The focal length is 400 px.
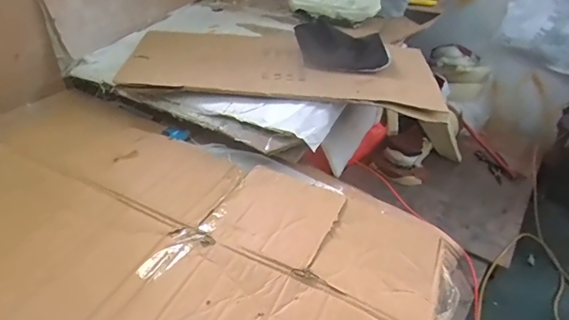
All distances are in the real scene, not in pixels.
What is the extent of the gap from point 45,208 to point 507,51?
6.944ft

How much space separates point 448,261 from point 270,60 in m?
0.726

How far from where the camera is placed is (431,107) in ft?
3.485

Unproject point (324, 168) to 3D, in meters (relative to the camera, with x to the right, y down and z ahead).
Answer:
(0.104, 0.022, 1.059)

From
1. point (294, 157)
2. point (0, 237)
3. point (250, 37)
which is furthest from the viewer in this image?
point (250, 37)

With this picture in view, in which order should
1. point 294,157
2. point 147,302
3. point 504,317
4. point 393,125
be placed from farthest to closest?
point 393,125 > point 504,317 > point 294,157 > point 147,302

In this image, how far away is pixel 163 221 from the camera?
777 mm

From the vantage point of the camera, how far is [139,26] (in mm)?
1333

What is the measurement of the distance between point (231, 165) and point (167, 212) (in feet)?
0.668

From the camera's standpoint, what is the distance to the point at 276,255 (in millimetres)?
722

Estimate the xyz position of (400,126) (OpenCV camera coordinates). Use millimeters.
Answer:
(544, -160, 1899)

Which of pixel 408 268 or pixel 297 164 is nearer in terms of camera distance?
pixel 408 268

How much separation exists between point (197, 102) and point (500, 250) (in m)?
1.323

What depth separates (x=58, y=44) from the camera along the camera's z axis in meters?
1.128

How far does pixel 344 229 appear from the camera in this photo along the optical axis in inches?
31.25

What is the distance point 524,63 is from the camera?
204.1 cm

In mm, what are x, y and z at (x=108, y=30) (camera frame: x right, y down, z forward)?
(-542, -398, 1244)

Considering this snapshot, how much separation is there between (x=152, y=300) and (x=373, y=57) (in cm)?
82.5

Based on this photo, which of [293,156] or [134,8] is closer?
[293,156]

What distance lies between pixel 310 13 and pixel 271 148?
67.0 cm

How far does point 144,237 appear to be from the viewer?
75.4 centimetres

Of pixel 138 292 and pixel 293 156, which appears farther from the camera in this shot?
pixel 293 156

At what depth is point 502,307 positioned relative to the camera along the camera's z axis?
1.556m
